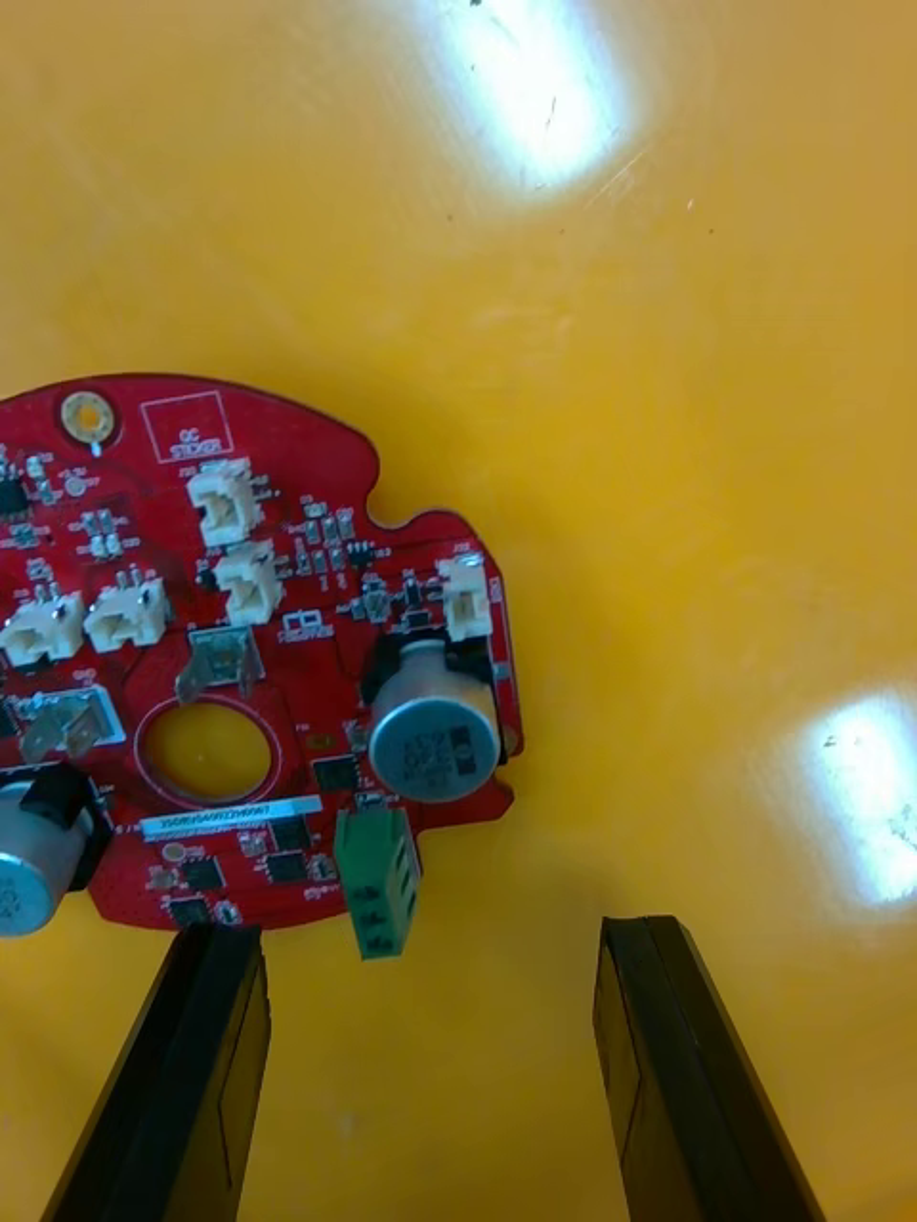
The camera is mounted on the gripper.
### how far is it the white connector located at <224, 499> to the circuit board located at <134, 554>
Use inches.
0.7 in.

